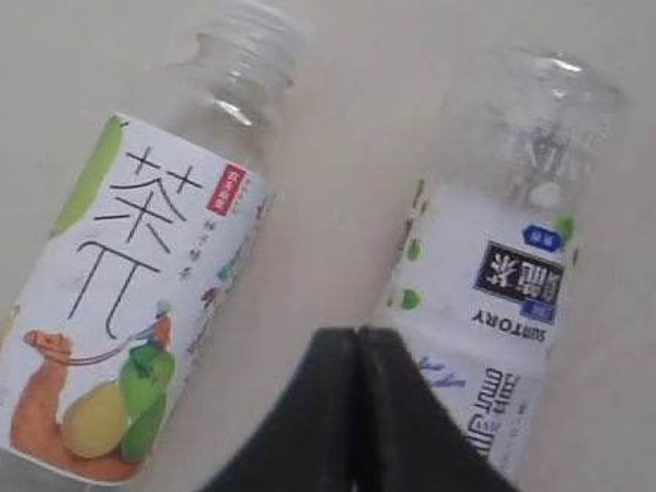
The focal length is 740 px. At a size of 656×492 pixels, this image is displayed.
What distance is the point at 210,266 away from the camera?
0.822ft

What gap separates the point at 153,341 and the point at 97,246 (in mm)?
36

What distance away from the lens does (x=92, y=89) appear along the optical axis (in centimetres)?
30.8

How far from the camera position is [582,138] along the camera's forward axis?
9.68 inches

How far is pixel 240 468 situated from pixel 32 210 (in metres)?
0.26

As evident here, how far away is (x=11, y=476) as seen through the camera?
247 mm

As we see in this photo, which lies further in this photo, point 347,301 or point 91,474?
point 347,301

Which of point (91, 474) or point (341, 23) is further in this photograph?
point (341, 23)

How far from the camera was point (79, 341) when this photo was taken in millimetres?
243

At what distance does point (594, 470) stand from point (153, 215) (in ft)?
0.65

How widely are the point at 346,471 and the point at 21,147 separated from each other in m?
0.27

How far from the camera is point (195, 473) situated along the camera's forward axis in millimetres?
305

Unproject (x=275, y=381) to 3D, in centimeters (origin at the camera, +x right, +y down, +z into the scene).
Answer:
(-2.1, 5.4, 30.5)

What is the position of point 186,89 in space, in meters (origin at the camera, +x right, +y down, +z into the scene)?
(-0.049, -0.054, 0.254)

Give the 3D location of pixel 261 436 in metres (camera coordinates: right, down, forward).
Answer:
(-0.007, 0.021, 0.086)

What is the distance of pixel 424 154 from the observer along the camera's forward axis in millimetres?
305

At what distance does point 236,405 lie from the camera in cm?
30.5

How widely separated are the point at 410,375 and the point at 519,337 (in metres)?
0.15

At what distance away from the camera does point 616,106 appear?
0.25m

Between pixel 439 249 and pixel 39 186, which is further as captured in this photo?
pixel 39 186

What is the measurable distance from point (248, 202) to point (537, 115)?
10.2 cm
